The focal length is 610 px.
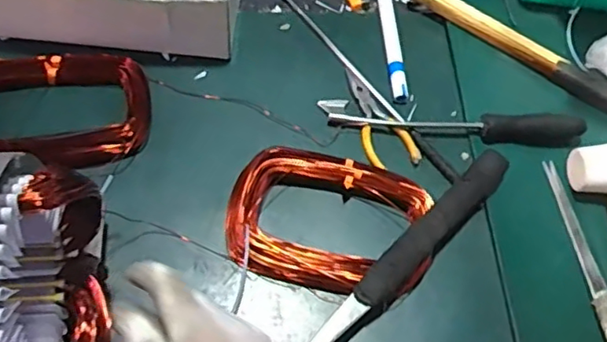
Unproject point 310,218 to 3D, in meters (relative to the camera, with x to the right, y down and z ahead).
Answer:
(0.007, 0.044, 0.555)

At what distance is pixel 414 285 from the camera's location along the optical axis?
52.3 cm

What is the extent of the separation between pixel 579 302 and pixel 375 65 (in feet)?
0.979

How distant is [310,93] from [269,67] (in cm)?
5.5

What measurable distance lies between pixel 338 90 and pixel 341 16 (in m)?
0.104

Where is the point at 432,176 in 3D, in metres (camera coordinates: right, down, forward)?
(0.123, 0.005, 0.576)

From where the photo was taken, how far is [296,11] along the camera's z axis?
66.4 cm

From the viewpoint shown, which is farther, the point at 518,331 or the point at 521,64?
the point at 521,64

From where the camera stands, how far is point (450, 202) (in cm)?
52.7

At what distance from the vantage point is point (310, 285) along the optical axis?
1.702ft

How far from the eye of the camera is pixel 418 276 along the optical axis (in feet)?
1.695

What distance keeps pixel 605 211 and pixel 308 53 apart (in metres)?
0.333

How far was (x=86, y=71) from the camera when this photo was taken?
0.598m

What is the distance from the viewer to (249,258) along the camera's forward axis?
1.699ft

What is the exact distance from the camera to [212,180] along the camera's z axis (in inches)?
22.29

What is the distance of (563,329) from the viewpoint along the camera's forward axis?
510 mm

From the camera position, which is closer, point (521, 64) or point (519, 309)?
point (519, 309)

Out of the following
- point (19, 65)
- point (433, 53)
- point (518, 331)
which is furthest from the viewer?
point (433, 53)

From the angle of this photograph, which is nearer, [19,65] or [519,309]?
[519,309]

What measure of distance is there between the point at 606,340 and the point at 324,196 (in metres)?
0.273

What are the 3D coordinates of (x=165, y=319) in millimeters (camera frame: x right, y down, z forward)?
(-82, 89, 364)

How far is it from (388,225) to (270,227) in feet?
0.353

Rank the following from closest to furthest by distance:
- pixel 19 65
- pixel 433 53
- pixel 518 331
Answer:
pixel 518 331
pixel 19 65
pixel 433 53
